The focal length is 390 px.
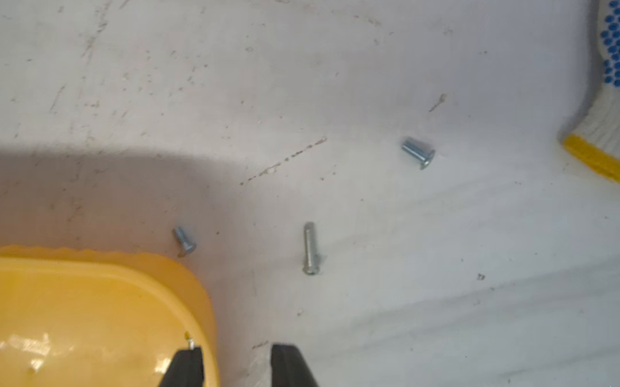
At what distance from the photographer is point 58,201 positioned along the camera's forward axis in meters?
0.215

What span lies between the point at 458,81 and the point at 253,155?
0.118 meters

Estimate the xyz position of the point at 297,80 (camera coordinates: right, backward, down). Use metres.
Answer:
(-0.008, -0.220, -0.061)

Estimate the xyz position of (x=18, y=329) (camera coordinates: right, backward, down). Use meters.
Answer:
(-0.183, -0.220, 0.080)

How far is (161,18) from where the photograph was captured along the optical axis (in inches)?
8.26

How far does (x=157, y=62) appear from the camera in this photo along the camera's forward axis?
8.35 inches

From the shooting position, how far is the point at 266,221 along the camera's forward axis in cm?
22.7

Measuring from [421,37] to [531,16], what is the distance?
5.7cm

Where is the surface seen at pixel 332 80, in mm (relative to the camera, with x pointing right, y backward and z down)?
(11, -222, -60)

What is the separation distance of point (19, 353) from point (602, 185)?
0.345 metres

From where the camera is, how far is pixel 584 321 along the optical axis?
0.245 metres

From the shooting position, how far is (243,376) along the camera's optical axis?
0.234 m

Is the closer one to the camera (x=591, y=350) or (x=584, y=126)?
(x=584, y=126)

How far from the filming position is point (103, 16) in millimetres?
206

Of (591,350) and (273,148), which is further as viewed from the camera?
(591,350)

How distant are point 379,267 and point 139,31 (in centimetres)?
18.9

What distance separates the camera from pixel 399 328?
238 millimetres

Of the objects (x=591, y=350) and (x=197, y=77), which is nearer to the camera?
(x=197, y=77)

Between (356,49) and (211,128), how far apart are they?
0.303 feet

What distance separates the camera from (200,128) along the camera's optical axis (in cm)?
21.8

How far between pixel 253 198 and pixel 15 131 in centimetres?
15.5
